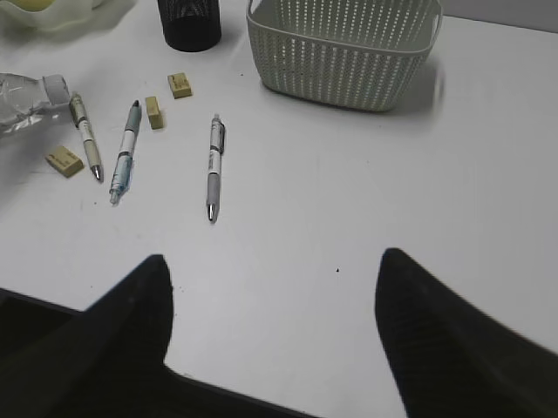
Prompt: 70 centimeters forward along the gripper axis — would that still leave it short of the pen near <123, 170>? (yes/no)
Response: No.

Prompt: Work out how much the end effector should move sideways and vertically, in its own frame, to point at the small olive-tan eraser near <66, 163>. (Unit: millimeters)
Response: Left: 204 millimeters; down: 78 millimeters.

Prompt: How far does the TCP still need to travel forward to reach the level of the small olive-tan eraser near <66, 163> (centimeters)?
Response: Roughly 30.9 centimeters.

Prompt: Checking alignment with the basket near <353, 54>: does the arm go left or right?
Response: Right.

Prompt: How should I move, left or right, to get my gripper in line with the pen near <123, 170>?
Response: Left.

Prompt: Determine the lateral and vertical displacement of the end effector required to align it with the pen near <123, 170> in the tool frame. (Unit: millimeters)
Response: Left: 150 millimeters; down: 86 millimeters.

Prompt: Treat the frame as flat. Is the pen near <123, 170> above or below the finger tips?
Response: Above.

